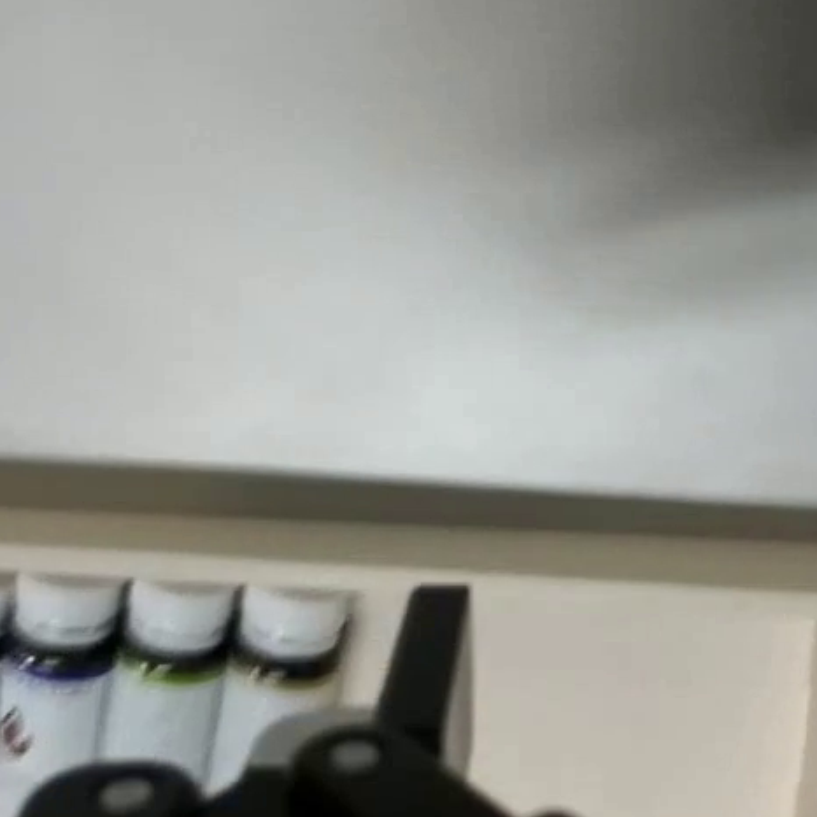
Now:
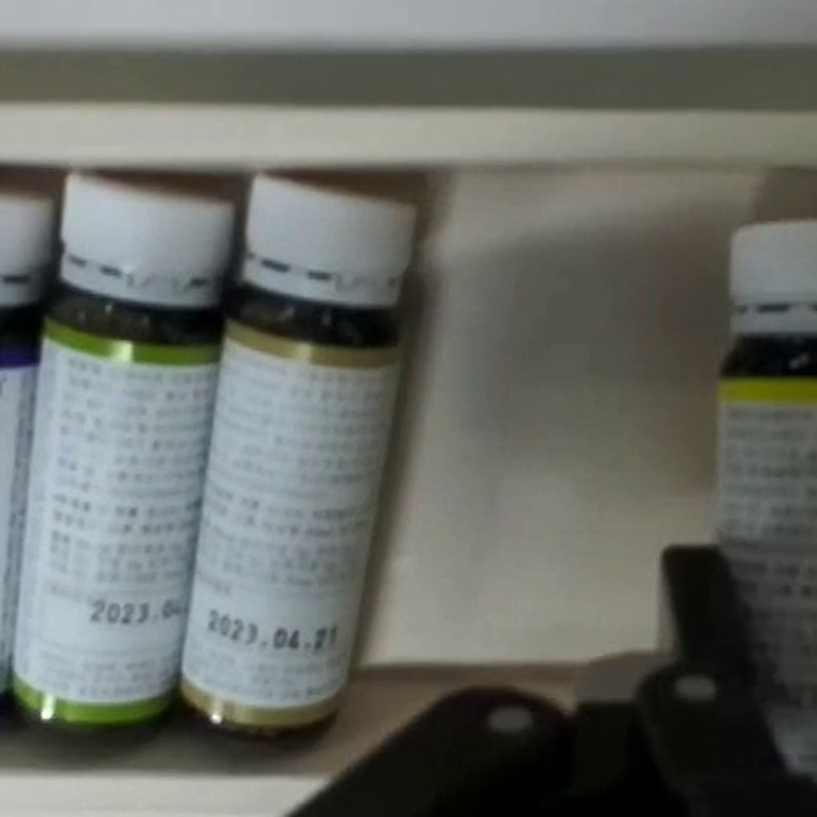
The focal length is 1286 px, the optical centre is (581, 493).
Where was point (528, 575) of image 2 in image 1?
hidden
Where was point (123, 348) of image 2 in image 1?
[164, 672]
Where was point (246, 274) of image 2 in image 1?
[241, 635]
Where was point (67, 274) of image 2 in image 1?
[132, 628]
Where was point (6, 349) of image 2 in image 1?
[93, 667]
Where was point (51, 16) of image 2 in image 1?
[123, 450]
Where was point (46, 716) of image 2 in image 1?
out of view
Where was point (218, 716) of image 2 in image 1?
out of view
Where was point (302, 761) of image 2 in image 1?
out of view
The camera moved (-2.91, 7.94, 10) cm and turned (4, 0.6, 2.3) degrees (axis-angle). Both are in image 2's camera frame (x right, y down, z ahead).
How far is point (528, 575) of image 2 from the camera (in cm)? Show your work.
In image 1: hidden, so can't triangulate
Estimated depth ≈ 19.7 cm
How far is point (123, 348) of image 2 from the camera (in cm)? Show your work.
In image 1: (164, 672)
Lens distortion: small
With the camera's turn undone = (164, 672) rotated by (-4, -0.6, -2.3) degrees = (153, 783)
Parallax in y = 783 − 348 = 435 px
Pixels from centre = 783 − 493 = 290 px
Depth = (focal length × move down − pixels from centre × move ahead) / parallax = (1286 × 7.94 − 290 × 10) / 435 = (10210.84 − 2900) / 435 = 7310.84 / 435 = 16.8 cm
